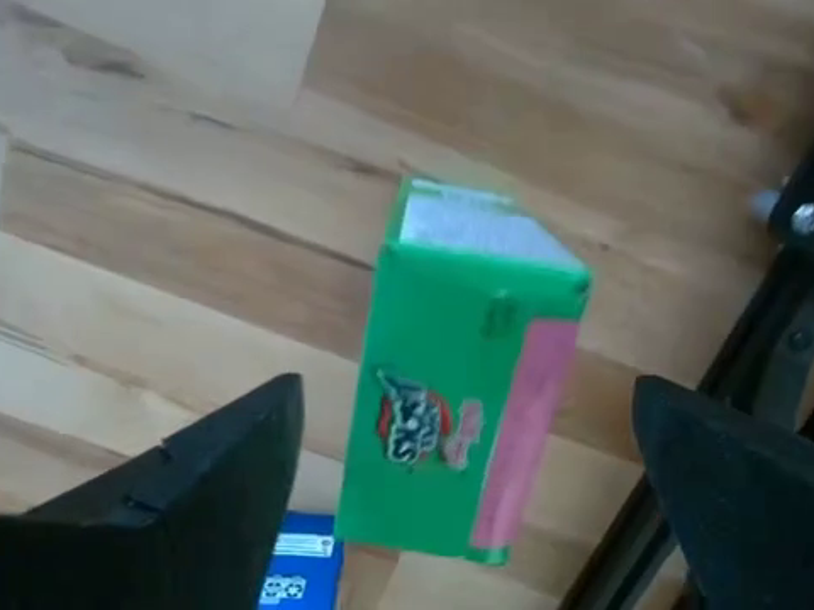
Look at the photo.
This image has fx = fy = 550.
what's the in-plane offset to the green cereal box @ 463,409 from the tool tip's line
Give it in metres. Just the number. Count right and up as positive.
(-0.001, -0.005)
